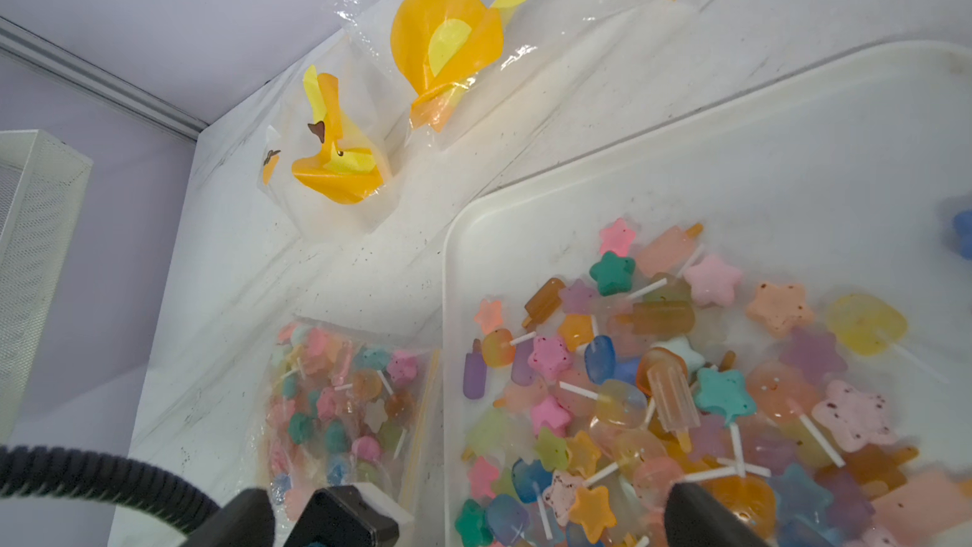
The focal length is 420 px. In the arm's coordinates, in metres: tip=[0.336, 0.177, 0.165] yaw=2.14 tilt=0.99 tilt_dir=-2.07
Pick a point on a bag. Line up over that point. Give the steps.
Bag: pixel (340, 409)
Spot straight below the gripper: (628, 476)
Gap right in the picture ~ -0.215 m
Gap up in the picture ~ 0.033 m
Picture right, in the arm's axes = (cos(yaw), sin(yaw)) = (cos(2.14), sin(2.14)) = (-0.539, 0.842)
Picture up, in the arm's axes = (-sin(yaw), cos(yaw)) = (-0.842, -0.539)
Move = gap right * picture right + gap up * picture up = -0.215 * (-0.539, 0.842) + 0.033 * (-0.842, -0.539) = (0.088, -0.199) m
Goal = tip + move = (0.336, 0.177) + (0.088, -0.199) = (0.424, -0.022) m
Length of the move = sqrt(0.088**2 + (-0.199)**2) = 0.218 m
Lined up to begin with (within 0.02 m)? 0.218 >= 0.02, so no
